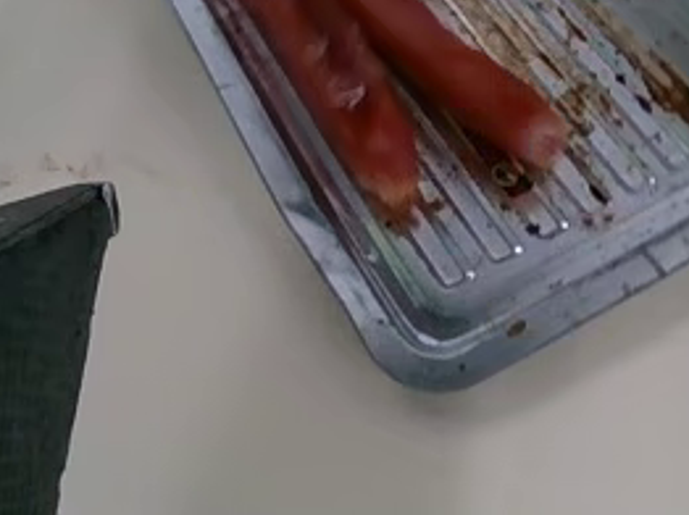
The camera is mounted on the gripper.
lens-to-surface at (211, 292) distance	10 inches
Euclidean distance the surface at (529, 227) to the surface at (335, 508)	3 inches
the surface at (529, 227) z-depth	10 inches
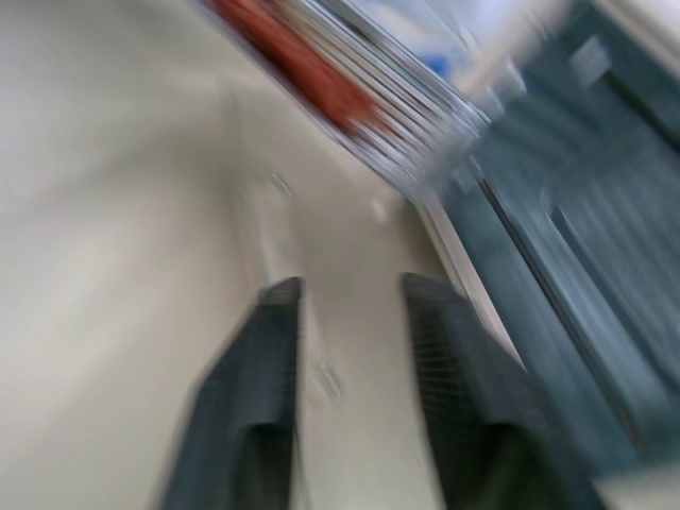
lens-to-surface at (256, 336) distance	3 inches
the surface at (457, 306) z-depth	3 inches
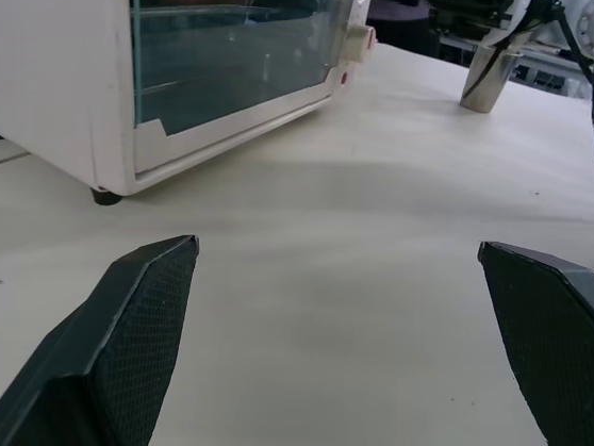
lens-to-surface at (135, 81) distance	9 inches
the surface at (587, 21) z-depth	12 inches
